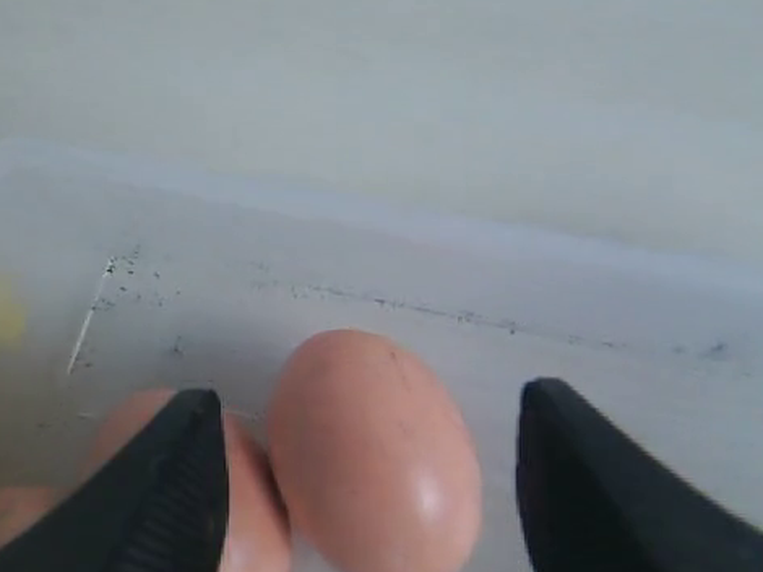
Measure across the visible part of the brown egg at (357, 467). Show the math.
Actual size ≈ 4.1 cm
Edges: (282, 493), (467, 431)
Size in pixels = √((467 - 282)² + (493 - 431)²) = 195 px
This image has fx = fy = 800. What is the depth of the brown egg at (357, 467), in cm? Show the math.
Depth = focal length · actual size / size in pixels = 800 · 4.1 / 195 = 16.8 cm
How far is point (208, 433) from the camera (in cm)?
10.7
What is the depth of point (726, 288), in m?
0.21
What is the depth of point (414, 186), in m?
0.23
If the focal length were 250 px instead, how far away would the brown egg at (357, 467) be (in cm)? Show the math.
Depth = focal length · actual size / size in pixels = 250 · 4.1 / 195 = 5.3 cm
